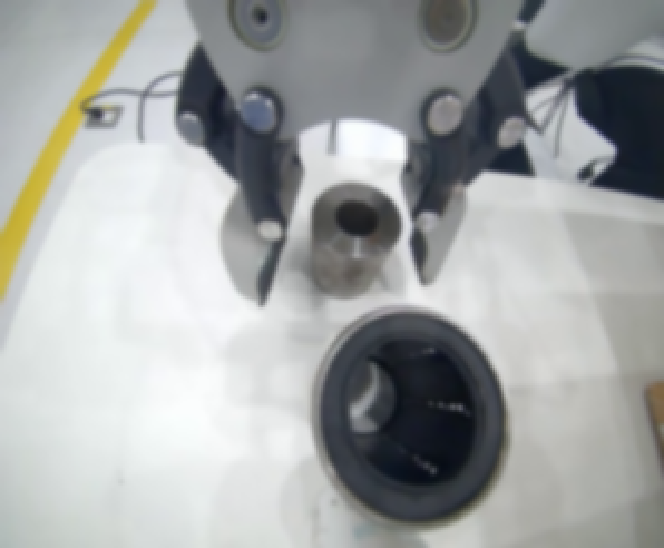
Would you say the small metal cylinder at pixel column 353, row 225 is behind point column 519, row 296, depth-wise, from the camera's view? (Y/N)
N
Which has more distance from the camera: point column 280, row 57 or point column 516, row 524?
Point column 516, row 524
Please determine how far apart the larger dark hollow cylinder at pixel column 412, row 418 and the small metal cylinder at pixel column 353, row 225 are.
3.3 inches
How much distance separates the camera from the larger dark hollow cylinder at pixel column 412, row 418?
4.0 inches
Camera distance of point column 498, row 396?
2.6 inches
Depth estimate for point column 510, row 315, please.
6.0 inches
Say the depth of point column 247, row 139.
2.5 inches
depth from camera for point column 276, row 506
4.0 inches
